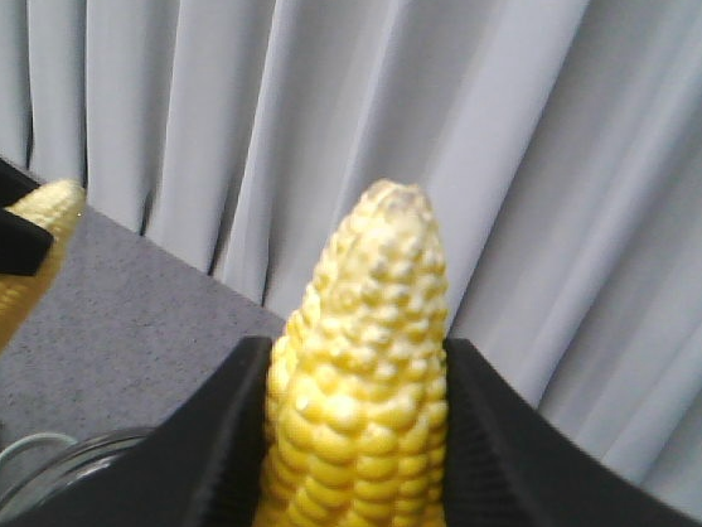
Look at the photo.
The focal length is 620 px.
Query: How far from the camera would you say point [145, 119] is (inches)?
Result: 32.1 inches
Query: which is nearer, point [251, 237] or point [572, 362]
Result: Point [572, 362]
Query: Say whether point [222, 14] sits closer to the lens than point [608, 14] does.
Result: No
